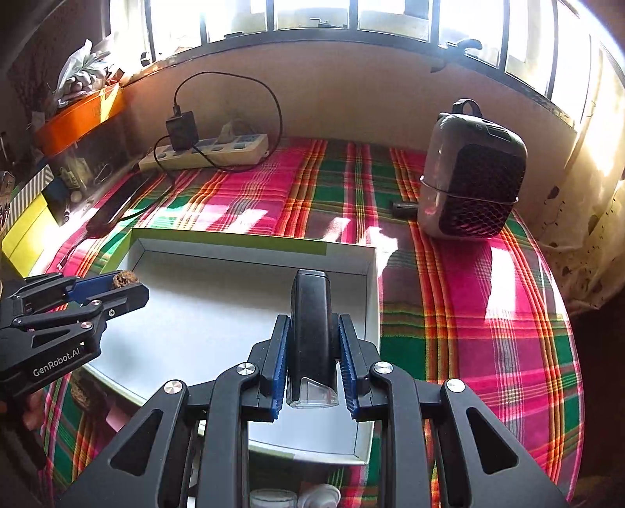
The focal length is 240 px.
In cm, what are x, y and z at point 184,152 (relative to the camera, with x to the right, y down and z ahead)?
(-22.2, -19.1, 34.7)

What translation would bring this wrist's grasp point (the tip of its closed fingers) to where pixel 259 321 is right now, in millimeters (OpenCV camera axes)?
(-40, 8, 46)

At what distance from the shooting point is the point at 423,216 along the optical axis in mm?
223

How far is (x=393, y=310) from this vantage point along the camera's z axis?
181mm

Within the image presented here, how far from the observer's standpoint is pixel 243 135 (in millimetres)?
373

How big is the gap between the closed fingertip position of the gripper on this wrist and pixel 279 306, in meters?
0.060

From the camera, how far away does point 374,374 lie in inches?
2.87

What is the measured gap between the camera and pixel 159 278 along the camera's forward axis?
20.0 centimetres

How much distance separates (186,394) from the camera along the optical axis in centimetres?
6.2

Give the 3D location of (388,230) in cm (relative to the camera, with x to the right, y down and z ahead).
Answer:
(8.2, -3.3, 24.3)

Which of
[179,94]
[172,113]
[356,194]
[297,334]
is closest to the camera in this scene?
[297,334]

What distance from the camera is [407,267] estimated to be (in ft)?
0.690

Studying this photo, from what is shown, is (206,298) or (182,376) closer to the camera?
(182,376)

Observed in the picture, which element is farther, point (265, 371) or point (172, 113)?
point (172, 113)

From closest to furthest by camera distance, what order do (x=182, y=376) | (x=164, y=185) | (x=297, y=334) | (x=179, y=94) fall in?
(x=297, y=334) → (x=182, y=376) → (x=164, y=185) → (x=179, y=94)

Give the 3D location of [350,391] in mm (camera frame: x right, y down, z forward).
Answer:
(13, 43, 71)

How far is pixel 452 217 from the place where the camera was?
199 mm

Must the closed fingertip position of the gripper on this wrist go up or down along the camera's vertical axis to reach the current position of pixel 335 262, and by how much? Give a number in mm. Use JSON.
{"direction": "up", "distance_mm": 37}

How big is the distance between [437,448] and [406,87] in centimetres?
45.2

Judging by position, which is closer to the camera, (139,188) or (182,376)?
(182,376)

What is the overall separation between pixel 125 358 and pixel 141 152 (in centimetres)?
55.9

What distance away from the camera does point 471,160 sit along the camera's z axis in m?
0.157

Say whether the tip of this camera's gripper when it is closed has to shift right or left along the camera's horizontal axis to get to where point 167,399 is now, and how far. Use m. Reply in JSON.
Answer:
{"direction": "left", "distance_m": 0.045}

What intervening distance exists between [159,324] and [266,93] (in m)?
0.409

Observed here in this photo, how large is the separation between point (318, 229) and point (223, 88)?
364 millimetres

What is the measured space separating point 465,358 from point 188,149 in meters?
0.483

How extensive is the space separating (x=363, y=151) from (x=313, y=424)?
39.3cm
